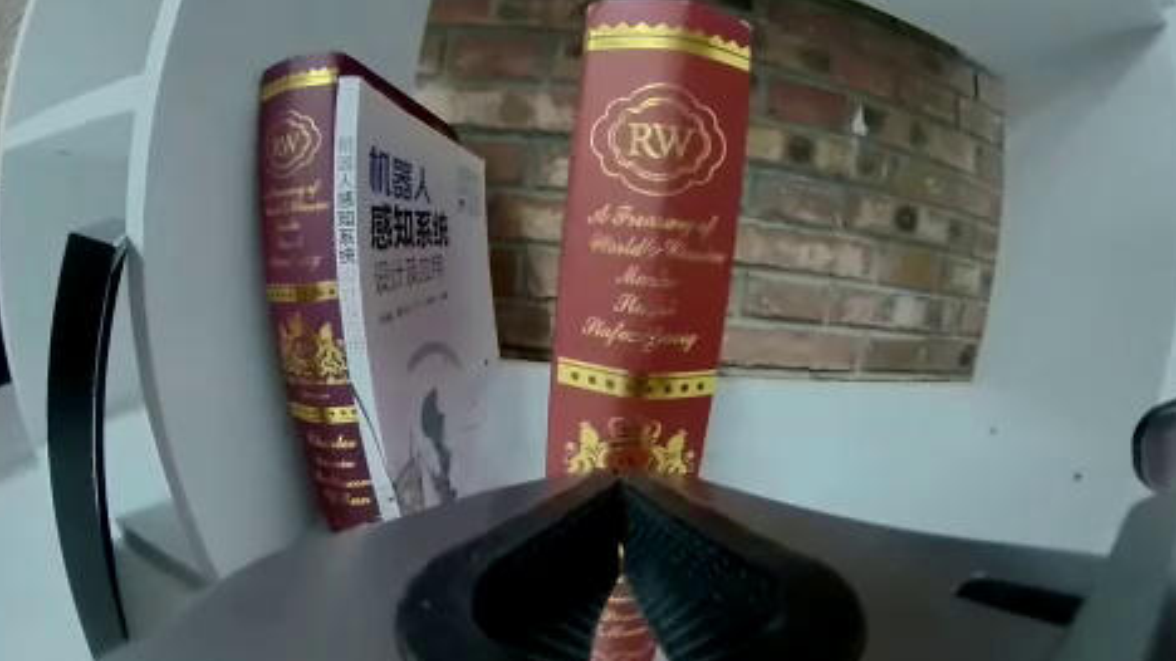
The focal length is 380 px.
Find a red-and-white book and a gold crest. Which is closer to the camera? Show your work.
Red-and-white book: at (370, 300), depth ≈ 14.6 cm
Gold crest: at (637, 446), depth ≈ 11.9 cm
Comparison: 11.9 < 14.6
Closer: gold crest
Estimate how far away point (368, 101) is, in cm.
13.7
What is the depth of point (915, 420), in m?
0.387
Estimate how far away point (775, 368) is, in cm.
43.5
